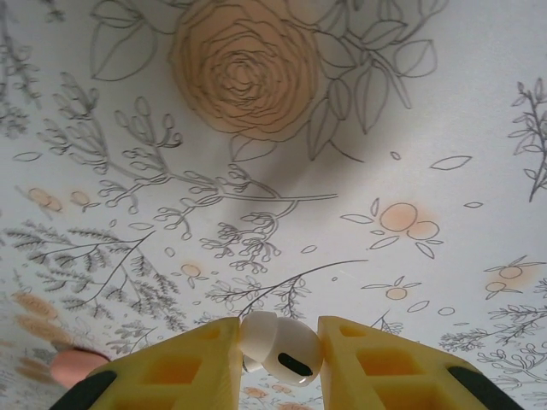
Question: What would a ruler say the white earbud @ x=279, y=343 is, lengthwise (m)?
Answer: About 0.022 meters, I think.

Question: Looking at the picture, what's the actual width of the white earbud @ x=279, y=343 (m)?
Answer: Something like 0.014 meters.

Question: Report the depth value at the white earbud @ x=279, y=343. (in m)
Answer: The depth is 0.081 meters.

